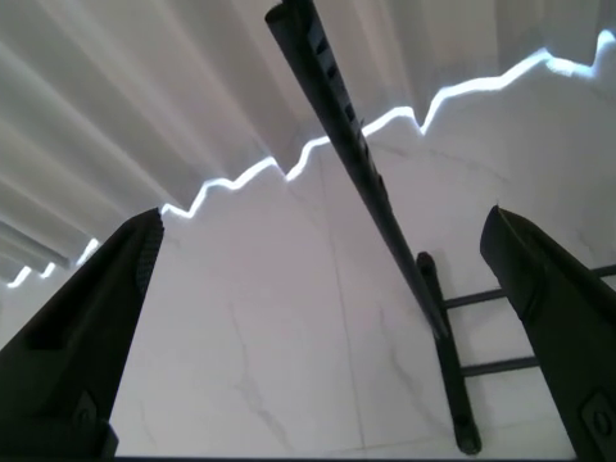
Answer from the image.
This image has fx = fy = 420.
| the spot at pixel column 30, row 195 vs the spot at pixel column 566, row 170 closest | spot at pixel column 566, row 170 |
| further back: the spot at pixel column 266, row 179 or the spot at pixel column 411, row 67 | spot at pixel column 266, row 179 |
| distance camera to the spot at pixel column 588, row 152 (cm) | 94.8 |
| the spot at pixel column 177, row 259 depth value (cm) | 127.8 |
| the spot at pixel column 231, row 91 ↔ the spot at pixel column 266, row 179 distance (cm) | 32.5 |
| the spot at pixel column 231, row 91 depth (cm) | 104.8 |
